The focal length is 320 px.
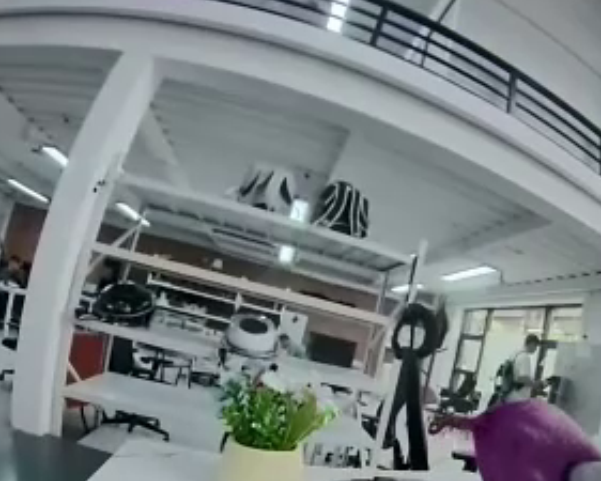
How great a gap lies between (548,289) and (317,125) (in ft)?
11.874

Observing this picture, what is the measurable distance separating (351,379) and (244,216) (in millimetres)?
1224

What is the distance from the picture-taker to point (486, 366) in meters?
3.856

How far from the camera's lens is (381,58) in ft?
6.627

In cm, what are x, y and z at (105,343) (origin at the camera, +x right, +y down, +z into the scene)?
(-147.4, 69.0, 222.9)

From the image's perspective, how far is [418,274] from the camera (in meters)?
1.920

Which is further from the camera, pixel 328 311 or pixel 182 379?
pixel 182 379

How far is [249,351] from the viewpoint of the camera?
1.739 meters

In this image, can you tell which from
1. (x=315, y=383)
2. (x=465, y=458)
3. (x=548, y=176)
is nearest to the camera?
(x=315, y=383)

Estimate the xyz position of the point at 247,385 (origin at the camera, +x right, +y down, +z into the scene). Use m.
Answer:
(-0.084, 0.207, 0.442)

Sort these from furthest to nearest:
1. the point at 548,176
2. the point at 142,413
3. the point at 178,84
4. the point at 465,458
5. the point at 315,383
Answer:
the point at 178,84
the point at 548,176
the point at 142,413
the point at 465,458
the point at 315,383

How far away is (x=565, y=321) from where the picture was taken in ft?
10.563

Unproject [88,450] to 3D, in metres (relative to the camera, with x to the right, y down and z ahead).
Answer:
(-1.362, 1.173, 1.593)

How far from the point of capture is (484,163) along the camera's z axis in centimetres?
202.3

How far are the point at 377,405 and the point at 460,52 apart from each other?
127.61 inches

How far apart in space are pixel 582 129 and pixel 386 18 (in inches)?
86.59

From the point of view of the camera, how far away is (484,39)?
2.741 metres

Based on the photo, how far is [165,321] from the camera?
5.588 m

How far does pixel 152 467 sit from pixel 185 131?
11.215 ft

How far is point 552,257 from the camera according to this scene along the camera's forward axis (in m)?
3.183

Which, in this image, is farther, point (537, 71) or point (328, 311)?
point (537, 71)

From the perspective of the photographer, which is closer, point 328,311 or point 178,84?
point 328,311

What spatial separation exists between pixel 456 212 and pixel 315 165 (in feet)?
5.073
